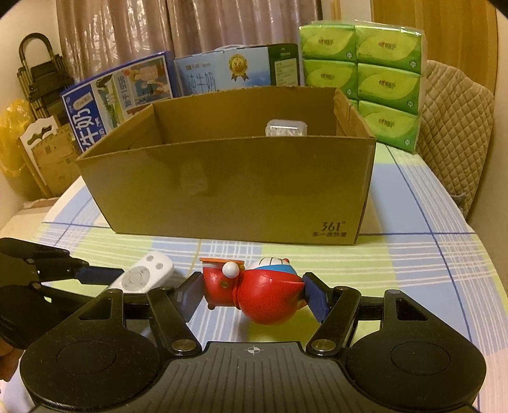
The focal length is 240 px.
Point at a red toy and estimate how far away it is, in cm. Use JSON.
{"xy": [267, 290], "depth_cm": 11.5}
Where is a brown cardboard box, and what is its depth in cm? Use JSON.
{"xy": [180, 169], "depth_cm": 21.4}
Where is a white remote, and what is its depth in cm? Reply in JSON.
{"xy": [154, 268], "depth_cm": 21.3}
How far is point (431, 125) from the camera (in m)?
0.470
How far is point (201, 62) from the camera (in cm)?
42.6
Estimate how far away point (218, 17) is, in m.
1.002
